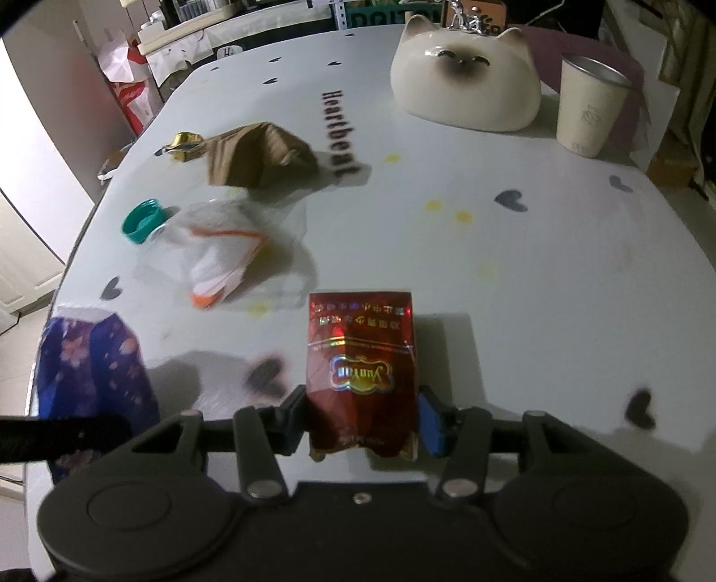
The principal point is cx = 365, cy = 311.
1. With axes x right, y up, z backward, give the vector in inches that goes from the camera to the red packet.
(-0.1, -1.2, -5.2)
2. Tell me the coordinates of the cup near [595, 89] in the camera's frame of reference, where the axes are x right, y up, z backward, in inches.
(8.6, 8.3, -8.1)
